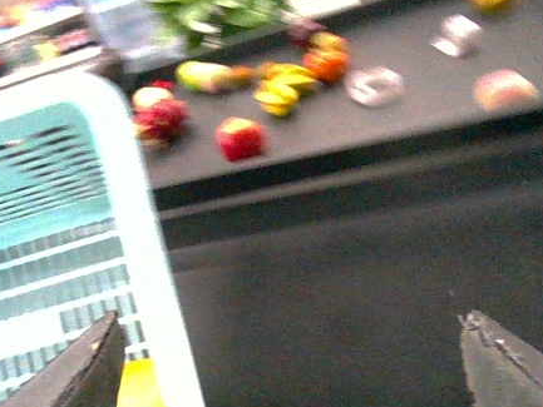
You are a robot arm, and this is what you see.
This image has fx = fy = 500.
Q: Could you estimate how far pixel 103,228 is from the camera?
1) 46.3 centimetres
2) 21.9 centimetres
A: 1)
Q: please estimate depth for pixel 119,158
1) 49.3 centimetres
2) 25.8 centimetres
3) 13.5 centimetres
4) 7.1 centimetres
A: 2)
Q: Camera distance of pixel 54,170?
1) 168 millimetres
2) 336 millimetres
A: 2)
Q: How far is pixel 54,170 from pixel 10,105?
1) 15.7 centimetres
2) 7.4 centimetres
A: 2)
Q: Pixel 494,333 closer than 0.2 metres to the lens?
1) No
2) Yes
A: 2)
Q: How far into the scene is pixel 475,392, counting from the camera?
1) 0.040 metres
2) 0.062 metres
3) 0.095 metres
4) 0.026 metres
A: 3)
